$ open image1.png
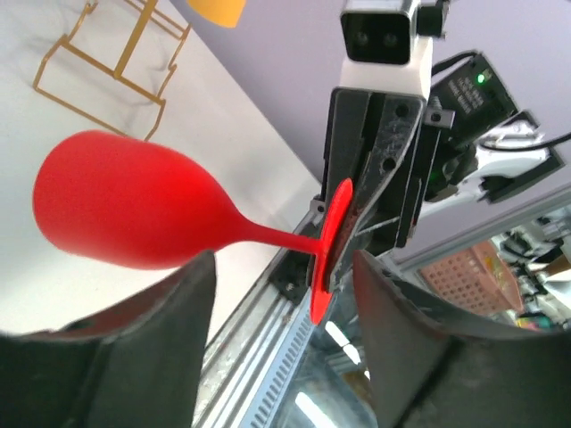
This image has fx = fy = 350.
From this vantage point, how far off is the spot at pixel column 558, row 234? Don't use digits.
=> ninety-three centimetres
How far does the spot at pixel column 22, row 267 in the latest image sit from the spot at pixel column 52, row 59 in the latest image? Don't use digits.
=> thirty-two centimetres
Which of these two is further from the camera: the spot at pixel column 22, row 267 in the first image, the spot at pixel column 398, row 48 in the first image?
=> the spot at pixel column 22, row 267 in the first image
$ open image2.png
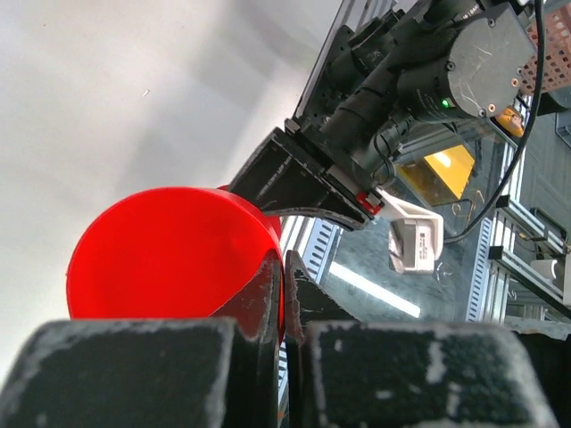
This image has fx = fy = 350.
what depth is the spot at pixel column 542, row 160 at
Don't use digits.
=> two hundred sixty-two centimetres
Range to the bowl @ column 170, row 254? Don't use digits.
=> fifteen centimetres
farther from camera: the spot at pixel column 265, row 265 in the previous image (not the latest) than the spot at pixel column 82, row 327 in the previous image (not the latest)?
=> yes
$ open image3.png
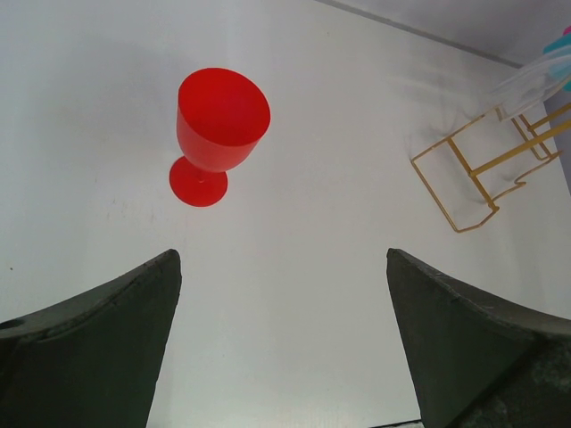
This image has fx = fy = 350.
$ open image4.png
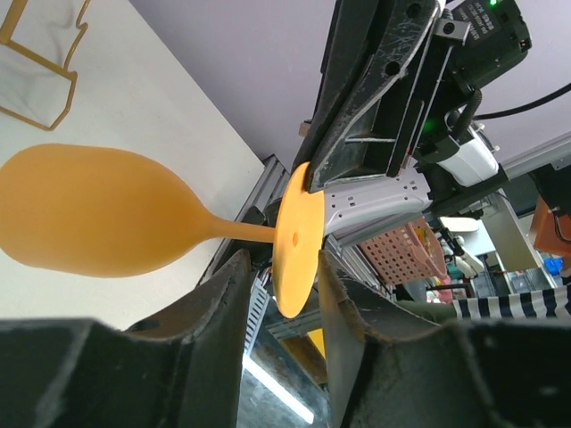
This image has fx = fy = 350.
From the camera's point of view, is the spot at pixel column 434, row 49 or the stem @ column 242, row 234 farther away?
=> the spot at pixel column 434, row 49
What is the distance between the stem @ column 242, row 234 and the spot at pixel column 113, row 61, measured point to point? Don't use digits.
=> fifty-three centimetres
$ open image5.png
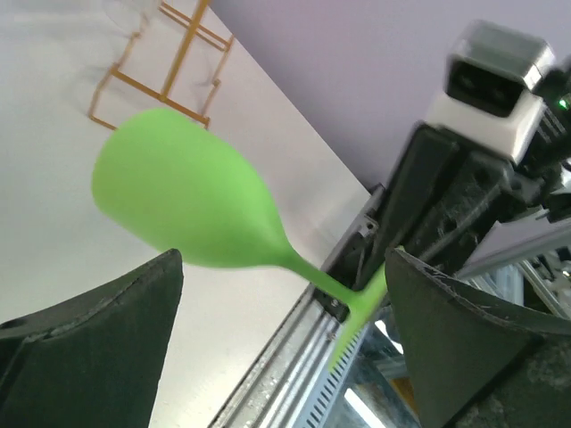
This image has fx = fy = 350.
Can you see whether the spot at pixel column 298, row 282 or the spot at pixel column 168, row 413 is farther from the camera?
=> the spot at pixel column 298, row 282
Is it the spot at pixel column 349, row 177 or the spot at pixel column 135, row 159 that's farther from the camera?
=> the spot at pixel column 349, row 177
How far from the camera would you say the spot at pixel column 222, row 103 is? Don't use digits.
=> sixty-six centimetres
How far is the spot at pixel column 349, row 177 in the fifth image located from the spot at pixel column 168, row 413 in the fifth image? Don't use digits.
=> fifty-nine centimetres
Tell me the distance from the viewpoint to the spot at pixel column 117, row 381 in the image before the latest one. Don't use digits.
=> four centimetres
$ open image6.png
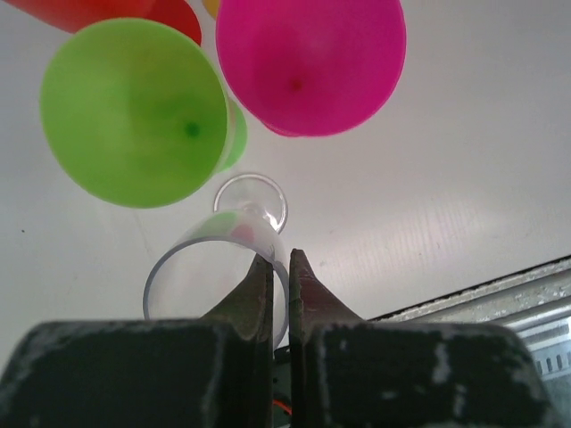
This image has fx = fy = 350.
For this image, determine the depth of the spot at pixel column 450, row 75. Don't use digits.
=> thirty-one centimetres
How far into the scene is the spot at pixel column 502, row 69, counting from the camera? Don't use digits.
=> thirty-two centimetres
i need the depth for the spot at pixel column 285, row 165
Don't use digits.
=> thirty-two centimetres
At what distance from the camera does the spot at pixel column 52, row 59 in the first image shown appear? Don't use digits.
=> forty-nine centimetres
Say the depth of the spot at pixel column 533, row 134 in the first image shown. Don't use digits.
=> forty-six centimetres
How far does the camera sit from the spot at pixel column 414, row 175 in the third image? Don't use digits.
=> sixty centimetres
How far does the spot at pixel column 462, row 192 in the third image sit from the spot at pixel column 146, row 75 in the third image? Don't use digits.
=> fifty-six centimetres
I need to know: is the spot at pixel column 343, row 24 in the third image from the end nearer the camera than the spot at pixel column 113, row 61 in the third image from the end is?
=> yes
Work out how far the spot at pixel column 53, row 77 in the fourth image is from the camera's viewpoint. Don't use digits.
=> forty-six centimetres
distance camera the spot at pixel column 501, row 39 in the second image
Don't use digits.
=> twenty-one centimetres
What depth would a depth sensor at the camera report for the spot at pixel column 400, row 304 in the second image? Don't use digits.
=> fifty-six centimetres
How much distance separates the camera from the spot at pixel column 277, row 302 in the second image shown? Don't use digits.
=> nine centimetres
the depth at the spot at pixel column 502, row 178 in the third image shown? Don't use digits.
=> sixty-nine centimetres
